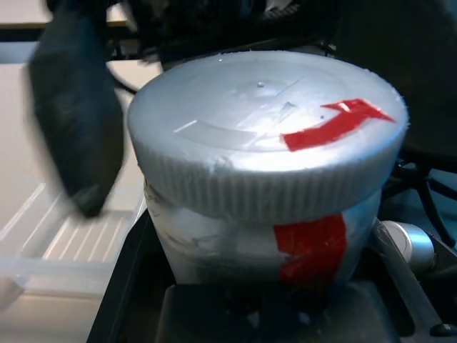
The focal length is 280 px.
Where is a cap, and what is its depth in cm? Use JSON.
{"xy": [278, 137], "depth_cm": 5.4}
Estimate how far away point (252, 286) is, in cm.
6.3
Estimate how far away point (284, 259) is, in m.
0.059
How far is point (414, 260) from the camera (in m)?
0.315
